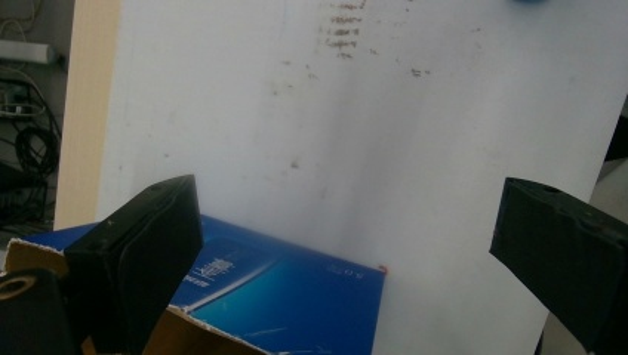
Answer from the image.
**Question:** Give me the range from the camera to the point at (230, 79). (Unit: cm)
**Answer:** around 33.7 cm

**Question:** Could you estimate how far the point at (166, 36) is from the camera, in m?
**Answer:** around 0.353 m

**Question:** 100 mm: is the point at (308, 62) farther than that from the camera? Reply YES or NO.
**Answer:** YES

